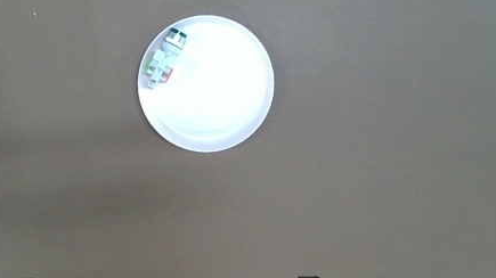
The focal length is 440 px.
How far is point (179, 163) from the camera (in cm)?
62.7
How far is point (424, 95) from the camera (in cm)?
61.9
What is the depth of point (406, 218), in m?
0.64
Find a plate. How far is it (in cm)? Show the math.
Position in the image: (214, 100)
Endpoints: (205, 15), (205, 152)
Size in pixels = 152 − 15 = 137 px
Physical size ≈ 18.6 cm
Depth = focal length × physical size ÷ size in pixels = 440 × 18.6 ÷ 137 = 59.7 cm
